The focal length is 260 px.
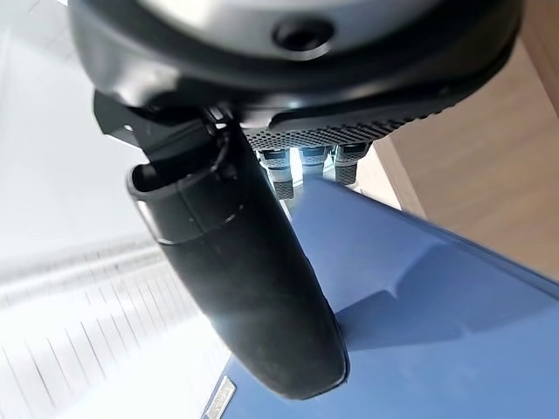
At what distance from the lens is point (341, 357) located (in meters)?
0.093

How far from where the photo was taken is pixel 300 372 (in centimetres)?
8.8

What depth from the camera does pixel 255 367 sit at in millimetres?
85

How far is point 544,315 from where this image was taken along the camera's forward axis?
8.5 cm

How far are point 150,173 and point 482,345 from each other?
124mm

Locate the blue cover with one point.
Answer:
[438,289]

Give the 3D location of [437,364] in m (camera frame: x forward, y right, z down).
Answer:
(0.104, 0.063, 0.058)

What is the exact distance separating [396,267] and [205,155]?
9.3 cm

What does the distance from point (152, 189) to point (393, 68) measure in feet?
0.187

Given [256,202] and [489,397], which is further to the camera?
[489,397]

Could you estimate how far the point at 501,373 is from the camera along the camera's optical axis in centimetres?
9.1

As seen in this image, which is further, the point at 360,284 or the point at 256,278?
the point at 360,284

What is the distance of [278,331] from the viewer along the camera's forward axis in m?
0.080

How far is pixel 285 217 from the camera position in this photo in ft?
0.252

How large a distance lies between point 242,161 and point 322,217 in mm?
87

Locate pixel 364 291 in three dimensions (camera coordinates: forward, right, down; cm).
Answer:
(11.9, 3.9, 3.3)

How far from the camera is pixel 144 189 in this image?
0.063m

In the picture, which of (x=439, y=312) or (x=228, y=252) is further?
(x=439, y=312)
